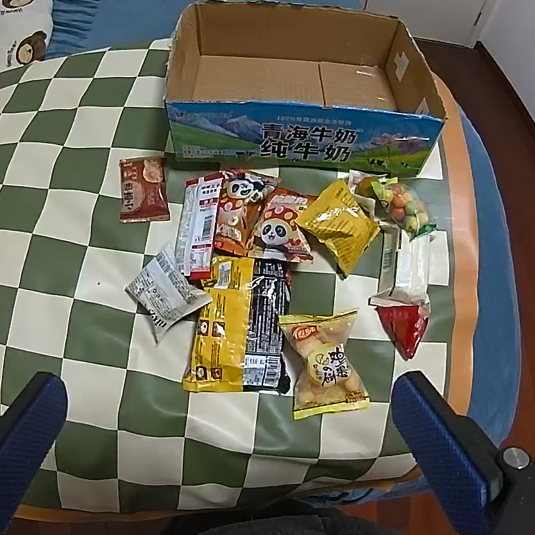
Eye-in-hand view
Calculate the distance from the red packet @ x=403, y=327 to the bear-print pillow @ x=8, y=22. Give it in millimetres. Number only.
1473

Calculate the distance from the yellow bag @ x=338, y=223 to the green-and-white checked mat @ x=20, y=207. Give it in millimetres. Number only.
410

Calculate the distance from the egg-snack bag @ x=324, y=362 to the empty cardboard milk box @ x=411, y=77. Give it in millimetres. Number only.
397

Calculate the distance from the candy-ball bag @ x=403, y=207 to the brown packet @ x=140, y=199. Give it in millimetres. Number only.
328

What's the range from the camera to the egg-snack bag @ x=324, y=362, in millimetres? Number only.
398

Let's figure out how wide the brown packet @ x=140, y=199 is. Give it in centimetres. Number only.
5.9

